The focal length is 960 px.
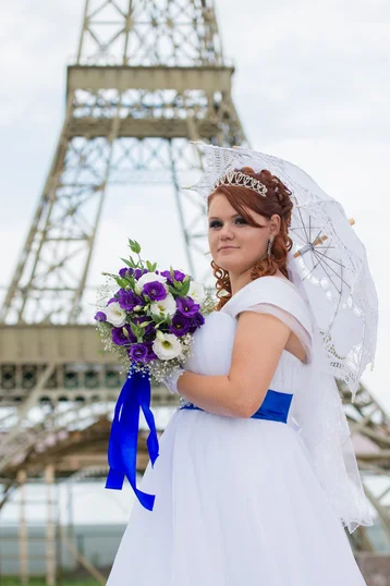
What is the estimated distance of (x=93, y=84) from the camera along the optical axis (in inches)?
739

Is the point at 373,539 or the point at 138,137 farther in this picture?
the point at 373,539

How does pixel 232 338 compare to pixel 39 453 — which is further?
pixel 39 453

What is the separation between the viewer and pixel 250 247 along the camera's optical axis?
3082 mm

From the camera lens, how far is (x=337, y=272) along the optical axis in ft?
10.5

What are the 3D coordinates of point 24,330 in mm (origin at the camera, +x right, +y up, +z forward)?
(-2682, -591, 15114)

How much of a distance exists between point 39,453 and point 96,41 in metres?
8.46

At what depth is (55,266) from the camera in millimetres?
18277

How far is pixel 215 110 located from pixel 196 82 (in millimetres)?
655

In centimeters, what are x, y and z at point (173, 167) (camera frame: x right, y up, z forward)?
(-44, 261, 2001)

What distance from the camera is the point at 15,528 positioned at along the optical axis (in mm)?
32557

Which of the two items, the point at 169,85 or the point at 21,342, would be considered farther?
the point at 169,85

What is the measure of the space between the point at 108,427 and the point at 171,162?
20.8 feet

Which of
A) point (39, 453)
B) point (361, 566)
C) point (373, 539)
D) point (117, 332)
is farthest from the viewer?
point (373, 539)

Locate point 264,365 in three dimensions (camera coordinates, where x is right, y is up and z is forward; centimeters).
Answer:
(20, -21, 279)

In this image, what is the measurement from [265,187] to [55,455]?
15.0 metres

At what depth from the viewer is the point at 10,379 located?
50.7 ft

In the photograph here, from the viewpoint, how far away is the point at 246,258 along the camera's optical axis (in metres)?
3.10

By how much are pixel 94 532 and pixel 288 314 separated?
27.2 m

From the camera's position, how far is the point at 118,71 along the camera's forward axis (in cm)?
1892

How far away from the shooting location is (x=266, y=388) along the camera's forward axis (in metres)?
2.82

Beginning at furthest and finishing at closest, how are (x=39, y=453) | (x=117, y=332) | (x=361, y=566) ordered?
(x=39, y=453), (x=361, y=566), (x=117, y=332)

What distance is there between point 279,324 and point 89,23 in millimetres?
18182
